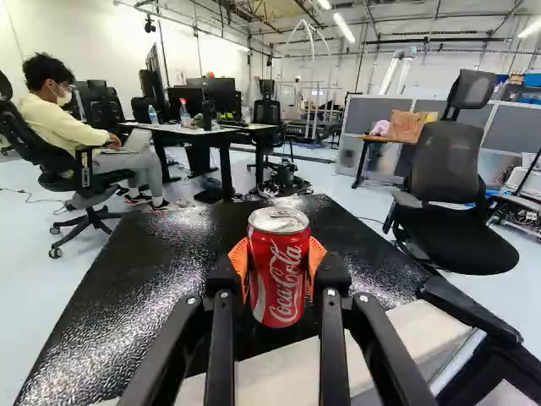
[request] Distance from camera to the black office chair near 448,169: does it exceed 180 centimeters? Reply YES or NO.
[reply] NO
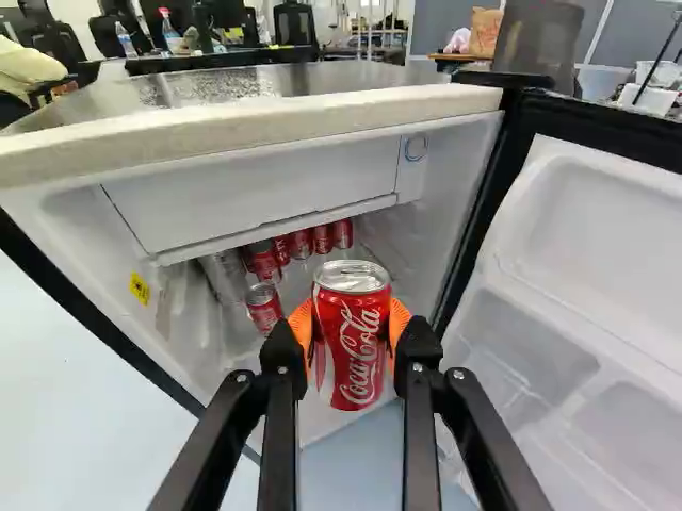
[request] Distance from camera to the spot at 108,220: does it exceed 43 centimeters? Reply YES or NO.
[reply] NO
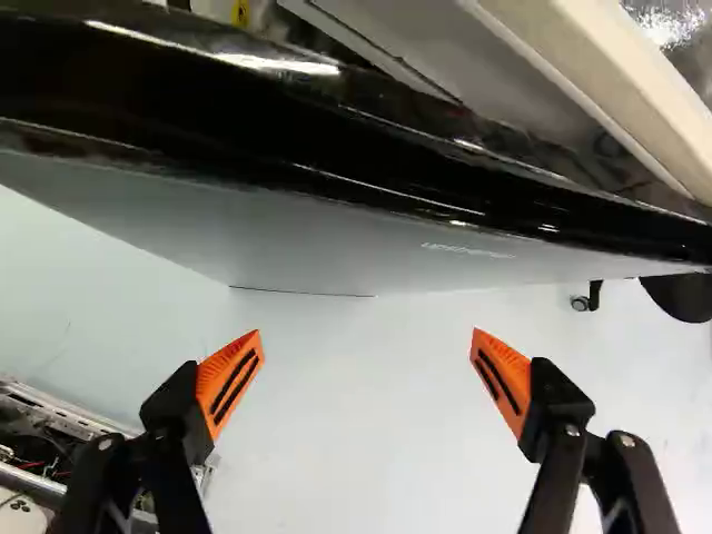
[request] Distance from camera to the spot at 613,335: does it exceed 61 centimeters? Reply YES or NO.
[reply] YES
